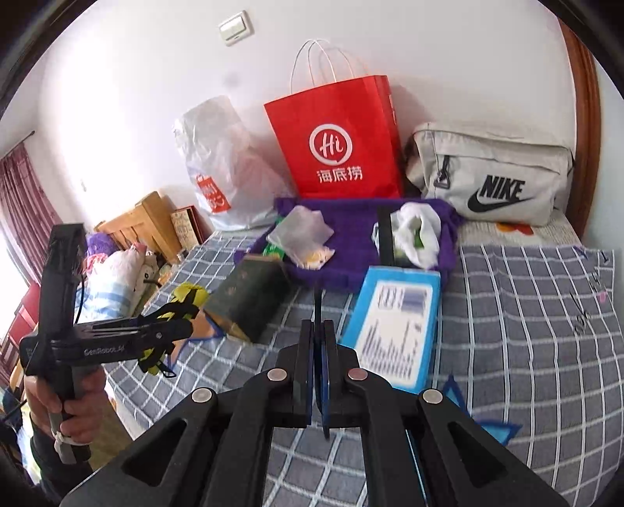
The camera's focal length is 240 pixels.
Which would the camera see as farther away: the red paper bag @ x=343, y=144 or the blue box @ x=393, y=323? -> red paper bag
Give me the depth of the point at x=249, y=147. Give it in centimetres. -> 48.1
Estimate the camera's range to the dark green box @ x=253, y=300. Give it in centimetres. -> 30.9
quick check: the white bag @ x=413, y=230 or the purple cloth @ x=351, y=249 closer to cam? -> white bag
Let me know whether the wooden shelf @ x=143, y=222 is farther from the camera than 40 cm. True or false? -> true
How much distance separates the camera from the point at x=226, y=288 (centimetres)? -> 33.0
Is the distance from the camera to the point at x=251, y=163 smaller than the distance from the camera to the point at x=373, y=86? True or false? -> false
